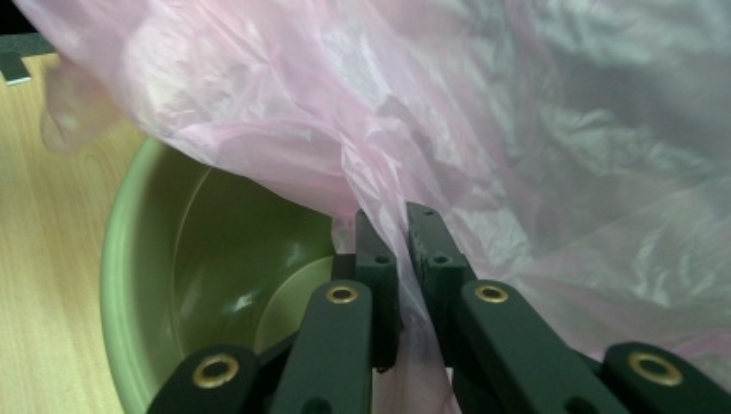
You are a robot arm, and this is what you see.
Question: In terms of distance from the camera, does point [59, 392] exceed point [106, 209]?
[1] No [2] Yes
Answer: 1

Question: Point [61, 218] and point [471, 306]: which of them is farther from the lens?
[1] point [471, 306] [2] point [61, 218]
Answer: 2

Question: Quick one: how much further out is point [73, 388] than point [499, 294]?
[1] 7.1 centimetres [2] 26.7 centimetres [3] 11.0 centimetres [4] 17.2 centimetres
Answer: 4

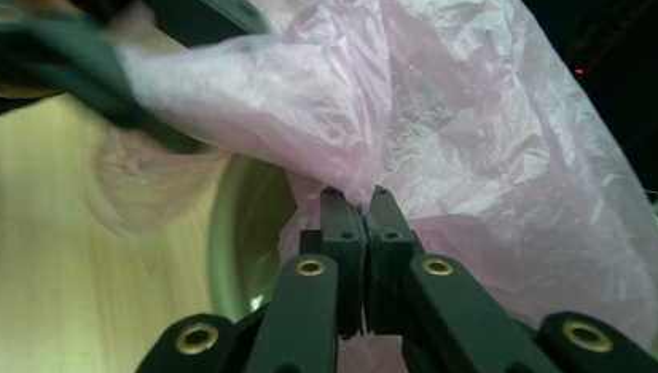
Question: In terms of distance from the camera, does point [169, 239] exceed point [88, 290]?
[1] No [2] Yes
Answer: 2

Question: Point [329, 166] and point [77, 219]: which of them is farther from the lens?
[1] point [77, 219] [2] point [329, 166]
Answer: 1

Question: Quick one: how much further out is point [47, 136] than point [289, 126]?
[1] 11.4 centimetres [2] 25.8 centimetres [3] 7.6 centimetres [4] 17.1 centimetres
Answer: 2

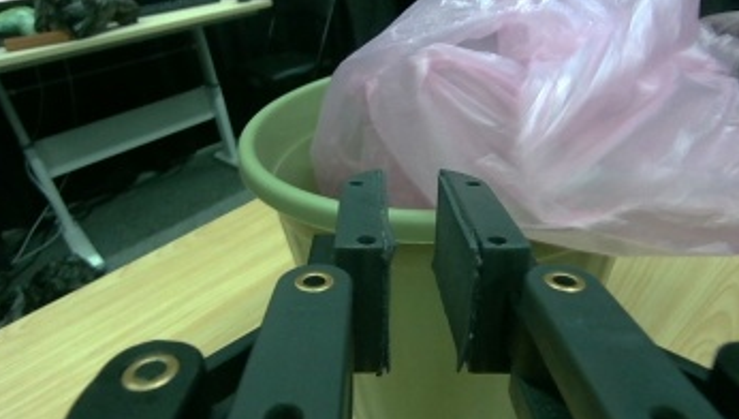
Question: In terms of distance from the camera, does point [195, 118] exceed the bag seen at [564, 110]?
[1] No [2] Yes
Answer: 2

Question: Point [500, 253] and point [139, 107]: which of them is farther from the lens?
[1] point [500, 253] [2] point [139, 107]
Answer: 2

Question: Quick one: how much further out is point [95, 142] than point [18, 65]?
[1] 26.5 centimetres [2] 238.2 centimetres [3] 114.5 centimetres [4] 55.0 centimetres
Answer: 4

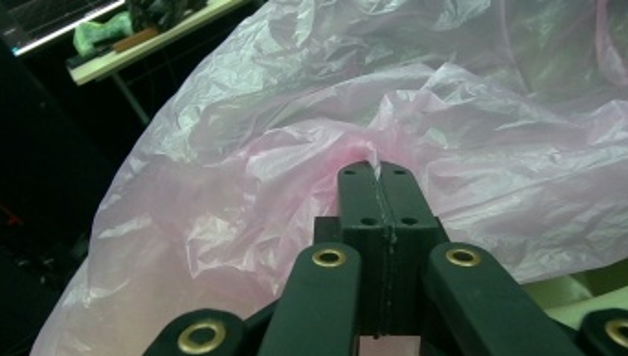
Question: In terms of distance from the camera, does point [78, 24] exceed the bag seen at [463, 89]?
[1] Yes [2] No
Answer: 1

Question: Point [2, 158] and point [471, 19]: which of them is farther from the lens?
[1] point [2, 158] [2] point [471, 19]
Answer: 1

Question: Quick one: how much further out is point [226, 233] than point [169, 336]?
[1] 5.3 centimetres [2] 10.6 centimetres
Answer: 2

